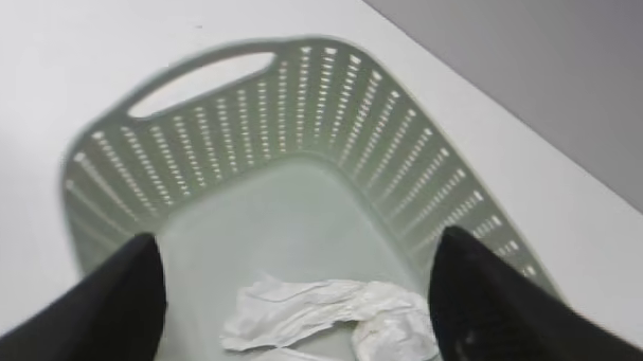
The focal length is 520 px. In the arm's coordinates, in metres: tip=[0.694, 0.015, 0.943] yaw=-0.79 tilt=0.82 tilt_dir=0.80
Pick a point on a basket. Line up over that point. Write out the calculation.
Basket: pixel (307, 169)
Where the gripper would land: (304, 326)
Error right in the picture ≈ 0.002 m
Error up in the picture ≈ 0.079 m
Picture right, in the arm's axes = (cos(yaw), sin(yaw)) = (cos(-0.79), sin(-0.79)) = (0.704, -0.710)
Picture up, in the arm's axes = (-sin(yaw), cos(yaw)) = (0.710, 0.704)
Move = error right * picture right + error up * picture up = 0.002 * (0.704, -0.710) + 0.079 * (0.710, 0.704) = (0.057, 0.054) m
Target = tip + move = (0.694, 0.015) + (0.057, 0.054) = (0.751, 0.069) m
Distance to move = sqrt(0.057^2 + 0.054^2) = 0.079 m
Lined up to begin with (within 0.02 m)? 0.079 >= 0.02, so no
